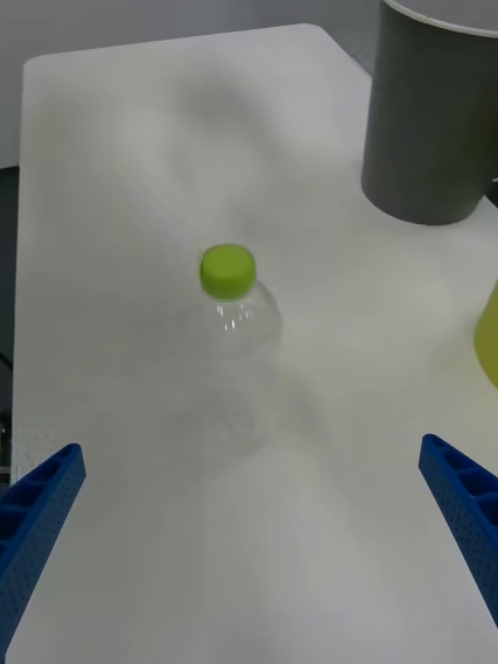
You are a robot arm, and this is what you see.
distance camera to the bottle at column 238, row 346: 27.2cm
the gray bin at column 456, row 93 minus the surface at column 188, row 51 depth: -45.0cm
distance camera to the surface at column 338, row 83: 79.6cm
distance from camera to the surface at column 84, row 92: 77.3cm
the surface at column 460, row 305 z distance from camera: 49.5cm
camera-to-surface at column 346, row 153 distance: 66.5cm
